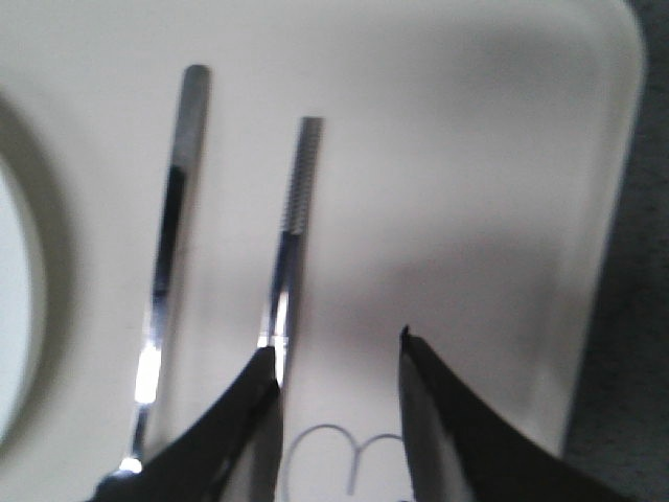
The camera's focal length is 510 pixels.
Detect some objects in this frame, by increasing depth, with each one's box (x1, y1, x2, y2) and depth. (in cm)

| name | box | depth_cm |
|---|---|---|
| white plastic tray | [0, 0, 644, 502] | 17.5 |
| metal rod | [258, 117, 323, 386] | 18.3 |
| metal rod | [117, 65, 210, 474] | 18.5 |

